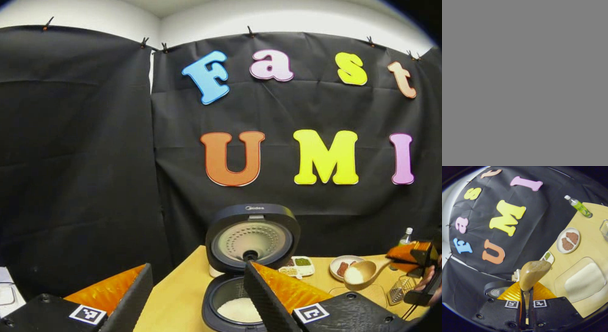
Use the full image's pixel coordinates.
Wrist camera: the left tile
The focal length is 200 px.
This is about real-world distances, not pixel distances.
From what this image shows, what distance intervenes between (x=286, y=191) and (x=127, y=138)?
806 millimetres

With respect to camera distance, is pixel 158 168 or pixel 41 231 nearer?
pixel 41 231

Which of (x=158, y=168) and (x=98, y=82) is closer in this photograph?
(x=98, y=82)

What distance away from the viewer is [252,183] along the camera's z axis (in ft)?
3.002

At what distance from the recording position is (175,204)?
1025 mm

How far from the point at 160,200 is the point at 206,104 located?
2.093ft

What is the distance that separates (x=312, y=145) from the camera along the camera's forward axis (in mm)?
833

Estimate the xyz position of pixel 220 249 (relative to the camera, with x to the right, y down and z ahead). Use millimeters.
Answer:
(2, 230, 435)

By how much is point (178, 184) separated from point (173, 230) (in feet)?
1.025

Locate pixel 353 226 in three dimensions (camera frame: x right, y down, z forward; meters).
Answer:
(0.668, 0.314, 0.758)

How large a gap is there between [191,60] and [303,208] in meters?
1.064

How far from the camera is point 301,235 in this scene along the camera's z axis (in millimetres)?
836

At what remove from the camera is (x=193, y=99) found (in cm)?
98.4

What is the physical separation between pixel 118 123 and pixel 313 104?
0.923 m

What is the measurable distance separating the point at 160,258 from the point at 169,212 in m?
0.316

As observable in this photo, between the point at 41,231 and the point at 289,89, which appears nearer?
the point at 41,231

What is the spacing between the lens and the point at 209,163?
96.7 cm

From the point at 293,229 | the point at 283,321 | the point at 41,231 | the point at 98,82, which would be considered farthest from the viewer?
the point at 98,82

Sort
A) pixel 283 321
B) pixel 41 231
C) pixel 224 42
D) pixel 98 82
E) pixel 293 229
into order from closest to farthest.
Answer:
pixel 283 321 → pixel 293 229 → pixel 41 231 → pixel 98 82 → pixel 224 42

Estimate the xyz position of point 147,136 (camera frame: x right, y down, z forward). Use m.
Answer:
(-0.380, -0.181, 0.959)

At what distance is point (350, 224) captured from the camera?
2.512 ft

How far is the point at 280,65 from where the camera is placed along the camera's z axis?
32.68 inches

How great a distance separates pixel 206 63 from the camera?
930mm
